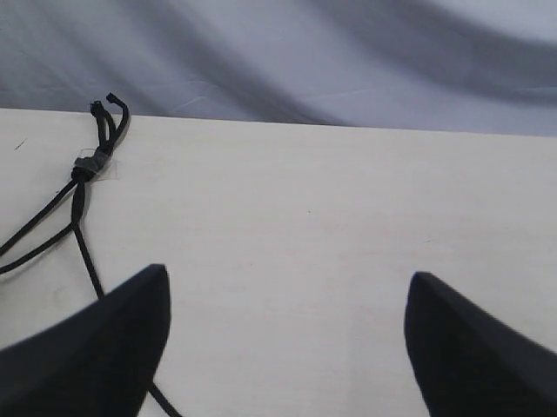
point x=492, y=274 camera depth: 430 millimetres
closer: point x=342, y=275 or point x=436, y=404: point x=436, y=404
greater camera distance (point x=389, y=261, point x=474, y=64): point x=474, y=64
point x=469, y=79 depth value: 837 millimetres
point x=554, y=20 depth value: 720 millimetres
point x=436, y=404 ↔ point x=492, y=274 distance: 375 millimetres
